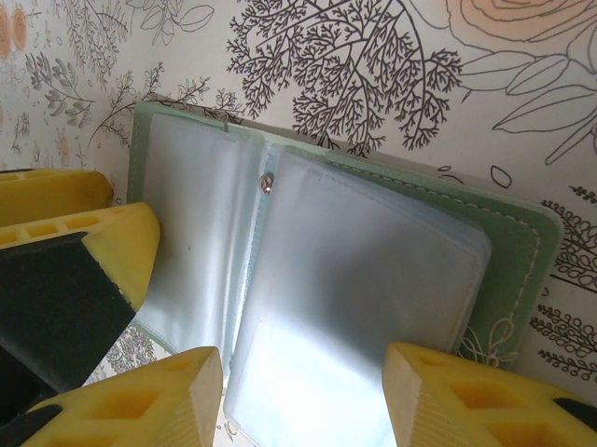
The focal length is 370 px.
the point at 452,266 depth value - 8.2 centimeters.
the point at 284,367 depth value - 11.8 centimeters.
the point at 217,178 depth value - 12.9 centimeters.
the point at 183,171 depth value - 14.2 centimeters.
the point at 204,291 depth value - 14.3 centimeters.
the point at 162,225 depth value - 15.5 centimeters.
